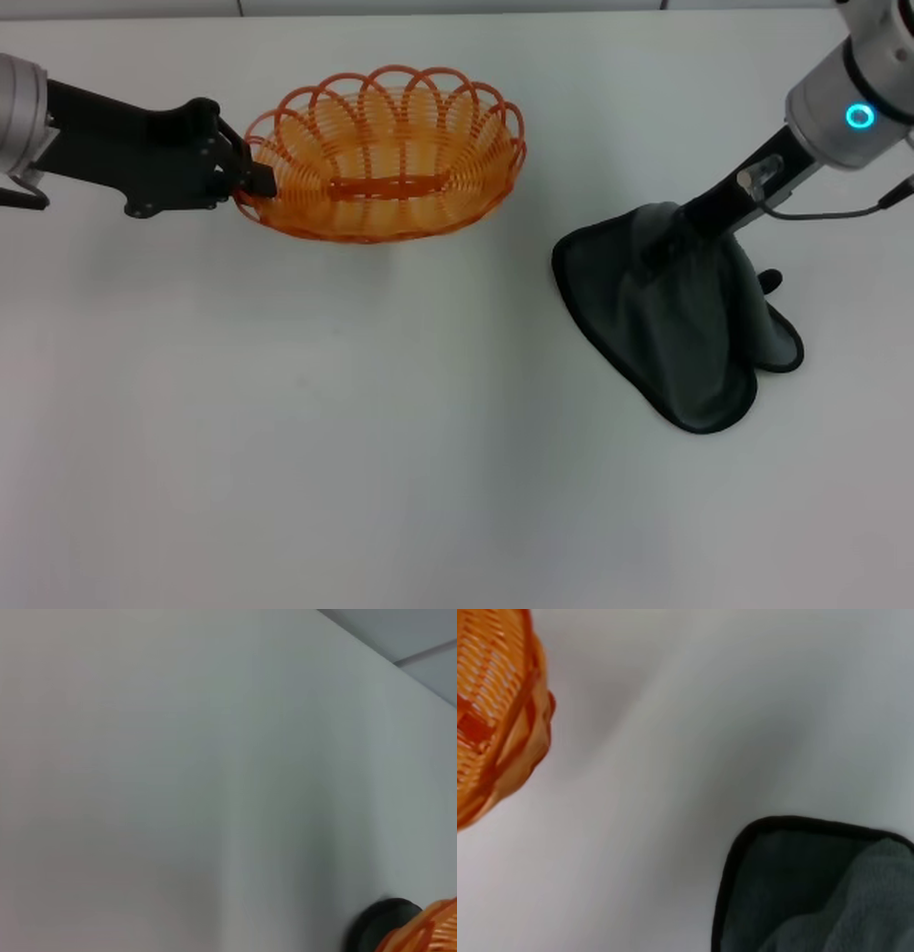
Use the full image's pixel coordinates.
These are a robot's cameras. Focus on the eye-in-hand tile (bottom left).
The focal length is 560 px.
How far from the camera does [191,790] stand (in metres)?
0.344

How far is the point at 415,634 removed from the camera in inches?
19.61

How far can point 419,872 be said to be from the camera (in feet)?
1.634

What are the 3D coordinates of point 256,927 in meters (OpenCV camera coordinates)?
(0.018, 0.096, 0.361)

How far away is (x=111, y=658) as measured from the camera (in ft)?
1.066

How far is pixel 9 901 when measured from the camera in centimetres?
26.4

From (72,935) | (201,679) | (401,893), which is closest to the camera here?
(72,935)

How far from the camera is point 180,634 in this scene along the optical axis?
0.361 meters

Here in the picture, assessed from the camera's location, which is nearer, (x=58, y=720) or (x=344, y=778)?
(x=58, y=720)

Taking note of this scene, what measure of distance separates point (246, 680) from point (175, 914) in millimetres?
168

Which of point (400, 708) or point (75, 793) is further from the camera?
point (400, 708)

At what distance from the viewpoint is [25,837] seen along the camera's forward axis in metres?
0.276

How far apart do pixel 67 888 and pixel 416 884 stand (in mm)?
326

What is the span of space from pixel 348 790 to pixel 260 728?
0.102m

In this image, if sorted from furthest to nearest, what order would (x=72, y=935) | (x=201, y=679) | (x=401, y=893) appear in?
1. (x=401, y=893)
2. (x=201, y=679)
3. (x=72, y=935)

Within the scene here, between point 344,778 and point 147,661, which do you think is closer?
point 147,661

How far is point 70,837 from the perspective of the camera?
28.9cm

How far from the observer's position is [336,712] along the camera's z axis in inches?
17.84

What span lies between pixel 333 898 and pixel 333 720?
0.458 ft

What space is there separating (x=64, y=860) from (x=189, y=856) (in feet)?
0.256

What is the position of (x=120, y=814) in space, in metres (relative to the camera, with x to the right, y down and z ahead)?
(-0.059, 0.019, 0.310)

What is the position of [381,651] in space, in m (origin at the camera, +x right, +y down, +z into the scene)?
(0.139, -0.117, 0.514)

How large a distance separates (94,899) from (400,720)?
34.4cm
